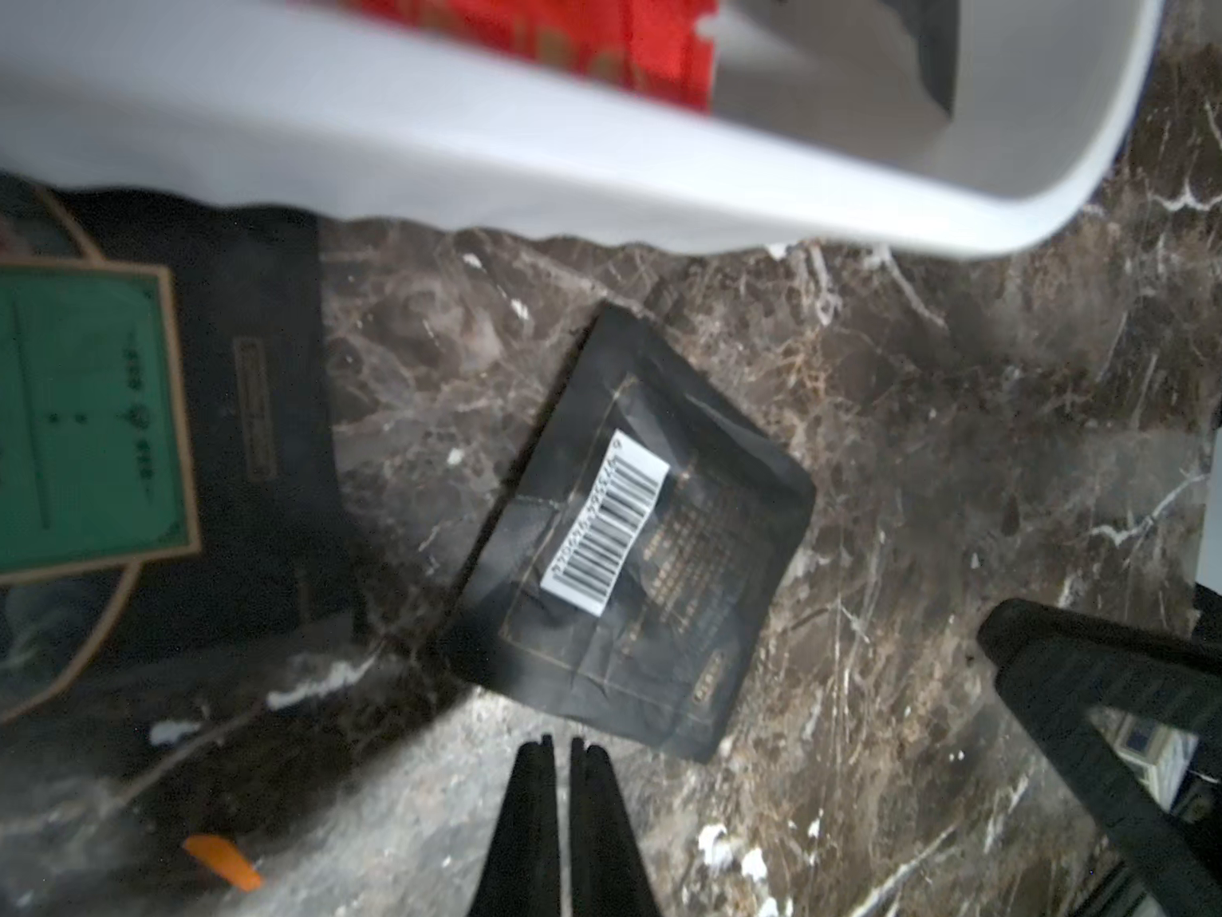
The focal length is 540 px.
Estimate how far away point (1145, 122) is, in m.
0.247
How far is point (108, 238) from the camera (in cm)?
7.0
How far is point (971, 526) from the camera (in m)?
0.207
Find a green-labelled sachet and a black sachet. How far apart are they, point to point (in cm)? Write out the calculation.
Green-labelled sachet: at (7, 424), depth: about 6.5 cm
Black sachet: at (625, 532), depth: about 12.1 cm
Gap across the image: about 8.2 cm
Depth gap = 12.1 - 6.5 = 5.6 cm
Distance = sqrt(gap across the image^2 + depth gap^2) = sqrt(8.2^2 + 5.6^2) = 9.9 cm
